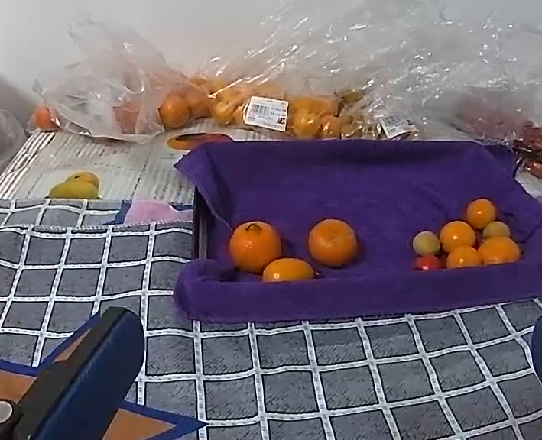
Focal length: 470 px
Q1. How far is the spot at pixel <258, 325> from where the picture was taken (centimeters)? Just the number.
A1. 36.0

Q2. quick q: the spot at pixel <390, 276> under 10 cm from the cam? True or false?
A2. False

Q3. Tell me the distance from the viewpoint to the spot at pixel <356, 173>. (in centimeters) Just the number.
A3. 51.3

